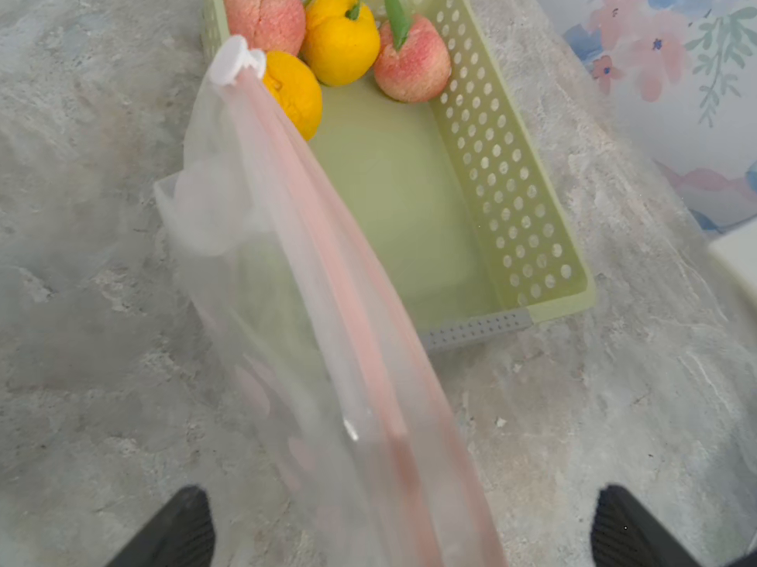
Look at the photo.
Fingertips to the peach @ (414, 59): how far in centimeters?

The peach @ (414, 59) is 36.3 centimetres away.

Am I to the right of the green basket @ (510, 190), meaning I should slide left? True or false?

False

Approach-axis distance from fingertips to the green basket @ (510, 190), please. In centimeters, please.

Still 30.1 centimetres.

